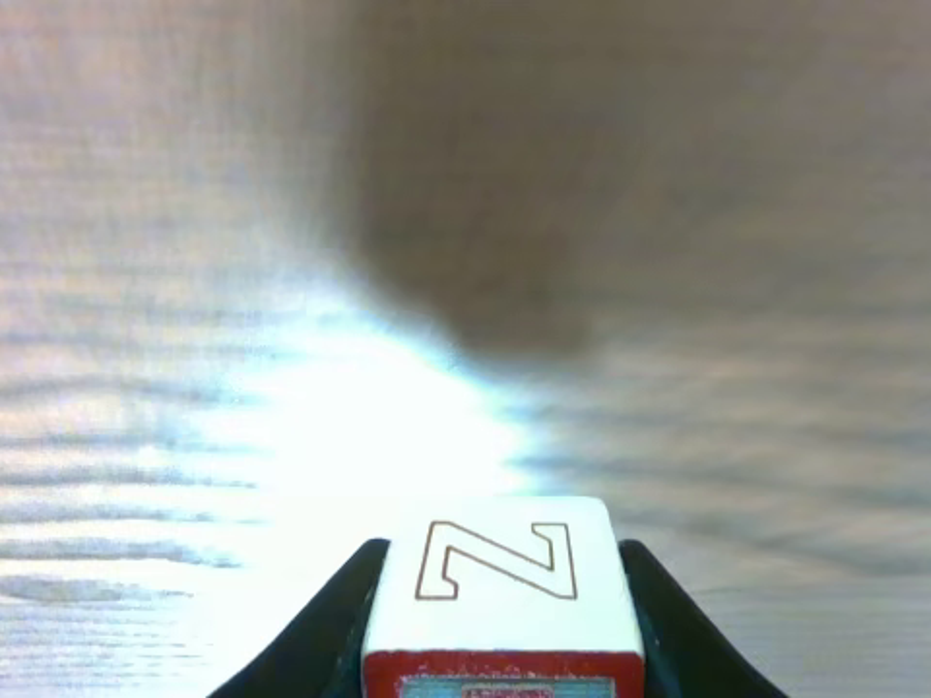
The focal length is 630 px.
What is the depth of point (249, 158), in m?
0.129
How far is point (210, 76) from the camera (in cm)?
12.4
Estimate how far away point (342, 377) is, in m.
0.142
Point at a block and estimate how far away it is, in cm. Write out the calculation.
Pixel: (503, 609)
Endpoints: (375, 597), (629, 597)
Size in pixels = 629 - 375 = 254 px
Physical size ≈ 2.9 cm
Distance = focal length * physical size / size in pixels = 630 * 2.9 / 254 = 7.2 cm
